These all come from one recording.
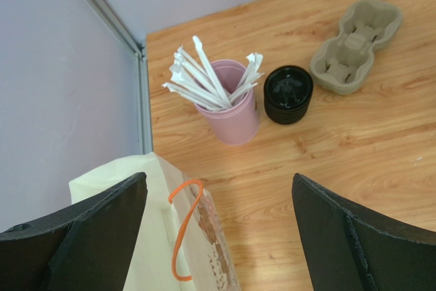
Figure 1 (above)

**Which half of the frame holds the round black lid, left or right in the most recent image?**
right

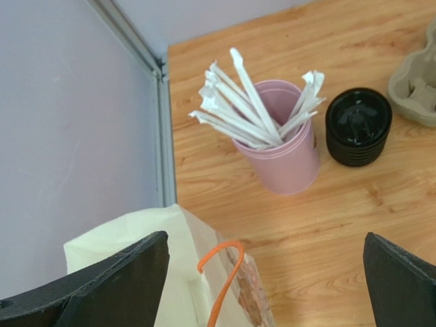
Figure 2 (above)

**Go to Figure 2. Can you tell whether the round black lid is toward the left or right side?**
right

